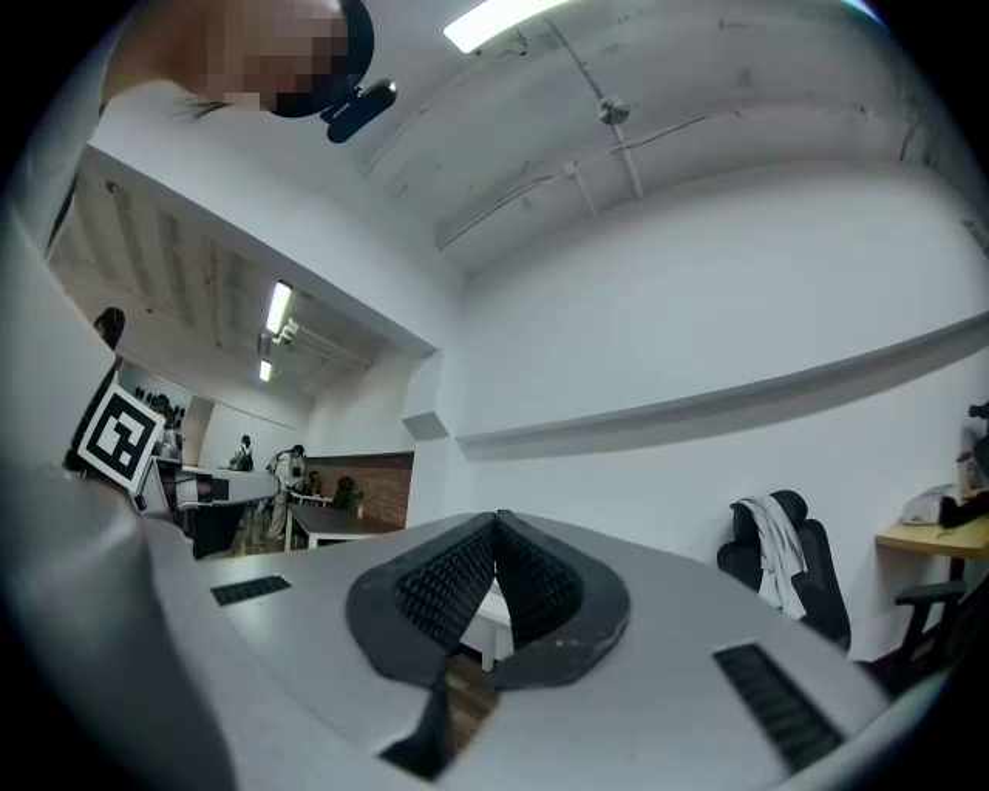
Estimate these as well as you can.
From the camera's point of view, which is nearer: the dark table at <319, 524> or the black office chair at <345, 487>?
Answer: the dark table
